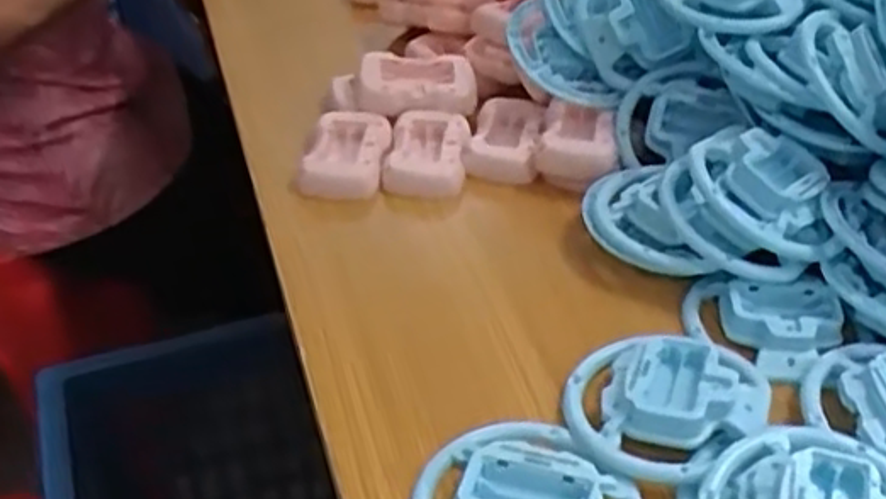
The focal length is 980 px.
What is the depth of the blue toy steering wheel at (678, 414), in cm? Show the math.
Opposite edges: (561, 407), (771, 407)
Real size ≈ 10.5 cm
Size in the image = 771 − 561 = 210 px
Depth = focal length × real size ÷ size in the image = 980 × 10.5 ÷ 210 = 49.0 cm
